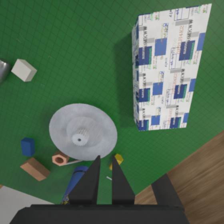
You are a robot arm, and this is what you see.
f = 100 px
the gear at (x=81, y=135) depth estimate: 0.227 metres
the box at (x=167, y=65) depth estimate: 0.142 metres
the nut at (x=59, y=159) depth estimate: 0.281 metres
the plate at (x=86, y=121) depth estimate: 0.237 metres
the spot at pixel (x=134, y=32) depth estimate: 0.150 metres
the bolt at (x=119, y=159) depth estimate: 0.262 metres
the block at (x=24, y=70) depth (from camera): 0.186 metres
